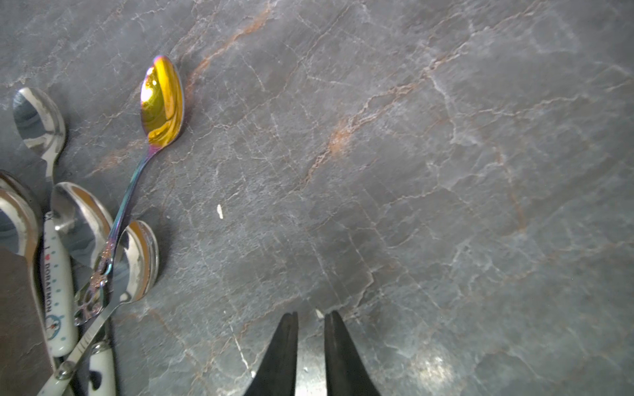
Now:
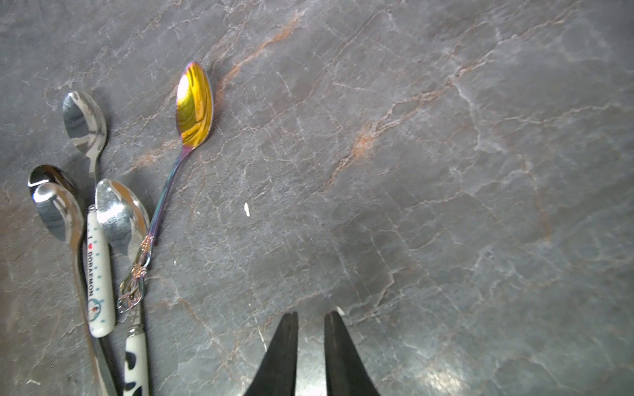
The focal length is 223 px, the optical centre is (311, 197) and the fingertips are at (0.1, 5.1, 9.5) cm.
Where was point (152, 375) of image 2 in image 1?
[121, 394]
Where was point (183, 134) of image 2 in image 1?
[151, 133]
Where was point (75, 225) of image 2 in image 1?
[29, 235]
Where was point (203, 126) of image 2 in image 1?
[173, 124]
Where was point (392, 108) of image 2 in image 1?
[368, 102]
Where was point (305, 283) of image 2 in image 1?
[283, 287]
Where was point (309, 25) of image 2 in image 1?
[281, 17]
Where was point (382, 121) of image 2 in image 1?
[358, 115]
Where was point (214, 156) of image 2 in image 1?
[184, 155]
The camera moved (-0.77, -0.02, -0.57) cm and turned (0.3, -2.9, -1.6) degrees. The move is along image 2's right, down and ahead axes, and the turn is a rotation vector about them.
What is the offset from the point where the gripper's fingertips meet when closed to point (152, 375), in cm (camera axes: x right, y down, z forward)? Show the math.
In image 1: (121, 394)
Lens distortion: small
With the camera's turn undone = (121, 394) rotated by (-0.3, 2.9, 1.6) degrees = (134, 383)
Shift in x = 134 - 152 = -18 px
Pixels from centre = 134 - 311 = -177 px
Depth = (focal length * move right - pixels from centre * move ahead) / shift = (223 * (-0.77) - (-177) * (-0.57)) / (-18) = (-171.71 - 100.89) / (-18) = -272.6 / (-18) = 15.1 cm
Right of the camera: about -10.8 cm
Down from the camera: about 11.3 cm
From the fingertips = (right, down, depth) - fingertips = (-10.8, 11.3, 15.1) - (0.1, 5.1, 9.5) = (-10.9, 6.2, 5.6) cm
Would closing now pinch that exact spot? no
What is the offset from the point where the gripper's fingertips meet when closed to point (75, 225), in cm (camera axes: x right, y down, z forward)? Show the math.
In image 1: (29, 235)
Lens distortion: small
With the camera's turn undone = (29, 235) rotated by (-0.3, 2.9, 1.6) degrees = (56, 227)
Shift in x = 56 - 75 = -19 px
Pixels from centre = 56 - 311 = -255 px
Depth = (focal length * move right - pixels from centre * move ahead) / shift = (223 * (-0.77) - (-255) * (-0.57)) / (-19) = (-171.71 - 145.35) / (-19) = -317.06 / (-19) = 16.7 cm
Right of the camera: about -17.8 cm
Down from the camera: about 2.0 cm
From the fingertips = (right, down, depth) - fingertips = (-17.8, 2.0, 16.7) - (0.1, 5.1, 9.5) = (-17.9, -3.1, 7.2) cm
Would closing now pinch that exact spot? no
